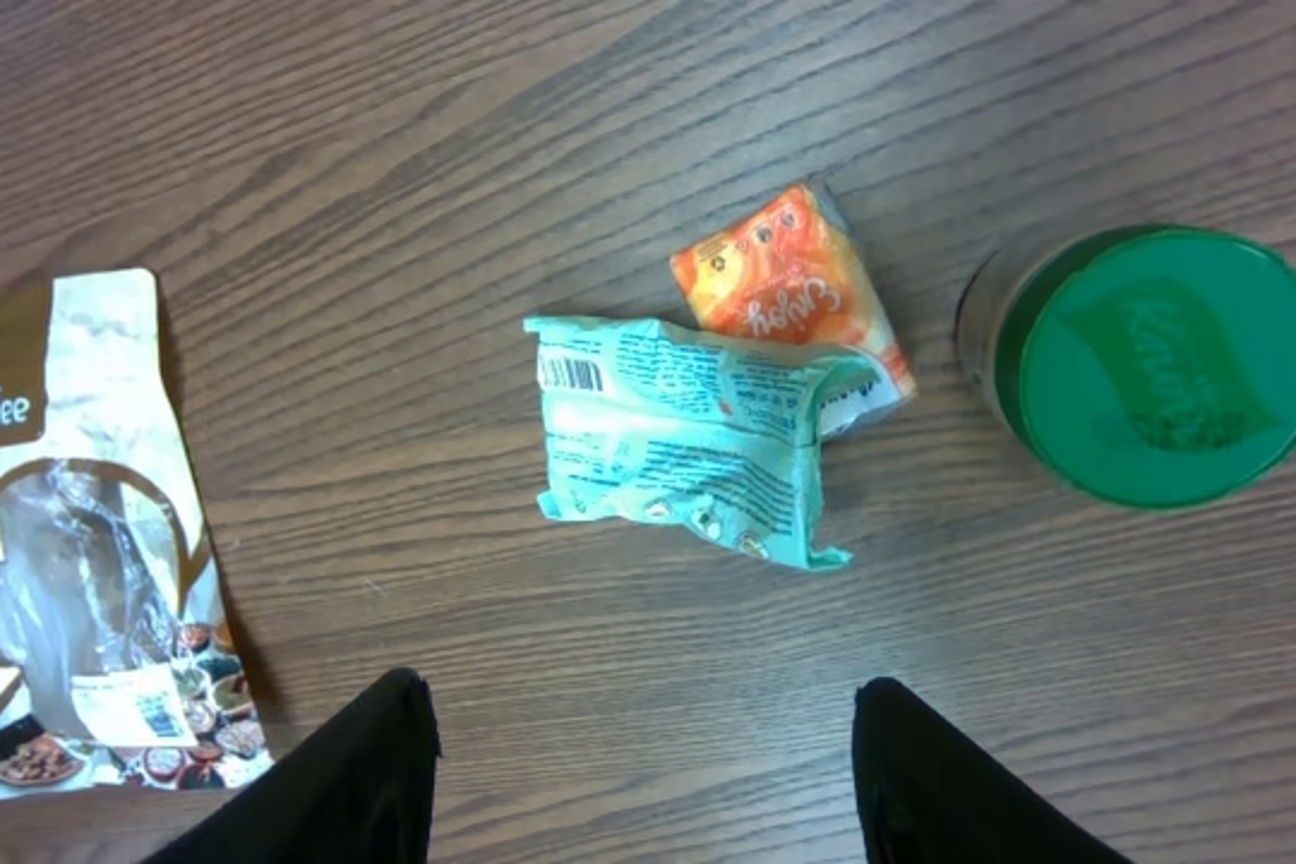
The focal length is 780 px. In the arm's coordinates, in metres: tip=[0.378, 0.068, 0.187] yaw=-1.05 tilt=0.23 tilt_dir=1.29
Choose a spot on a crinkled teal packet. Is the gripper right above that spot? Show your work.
Crinkled teal packet: at (682, 433)
Going straight down, the gripper lands at: (746, 419)
Error right in the image ≈ -0.021 m
Error up in the image ≈ -0.008 m
Image right, in the arm's axes = (cos(yaw), sin(yaw)) = (cos(-1.05), sin(-1.05)) = (0.498, -0.867)
Image up, in the arm's axes = (-sin(yaw), cos(yaw)) = (0.867, 0.498)
Move = error right × image right + error up × image up = -0.021 × (0.498, -0.867) + (-0.008) × (0.867, 0.498) = (-0.017, 0.014) m
Goal = tip + move = (0.378, 0.068) + (-0.017, 0.014) = (0.361, 0.082) m
Distance to move = √((-0.017)² + 0.014²) = 0.022 m
Lined up (within 0.02 m)? 0.022 ≥ 0.02, so no
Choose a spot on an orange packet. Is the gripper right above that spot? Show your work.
Orange packet: at (788, 284)
Going straight down, the gripper lands at: (746, 419)
Error right in the image ≈ 0.010 m
Error up in the image ≈ 0.039 m
Image right, in the arm's axes = (cos(yaw), sin(yaw)) = (cos(-1.05), sin(-1.05)) = (0.498, -0.867)
Image up, in the arm's axes = (-sin(yaw), cos(yaw)) = (0.867, 0.498)
Move = error right × image right + error up × image up = 0.010 × (0.498, -0.867) + 0.039 × (0.867, 0.498) = (0.039, 0.011) m
Goal = tip + move = (0.378, 0.068) + (0.039, 0.011) = (0.417, 0.079) m
Distance to move = √(0.039² + 0.011²) = 0.041 m
Lined up (within 0.02 m)? 0.041 ≥ 0.02, so no
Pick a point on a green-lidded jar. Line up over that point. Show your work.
Green-lidded jar: at (1162, 361)
Going straight down, the gripper lands at: (746, 419)
Error right in the image ≈ 0.097 m
Error up in the image ≈ 0.028 m
Image right, in the arm's axes = (cos(yaw), sin(yaw)) = (cos(-1.05), sin(-1.05)) = (0.498, -0.867)
Image up, in the arm's axes = (-sin(yaw), cos(yaw)) = (0.867, 0.498)
Move = error right × image right + error up × image up = 0.097 × (0.498, -0.867) + 0.028 × (0.867, 0.498) = (0.073, -0.070) m
Goal = tip + move = (0.378, 0.068) + (0.073, -0.070) = (0.451, -0.002) m
Distance to move = √(0.073² + (-0.070)²) = 0.101 m
Lined up already (within 0.02 m)? 0.101 ≥ 0.02, so no
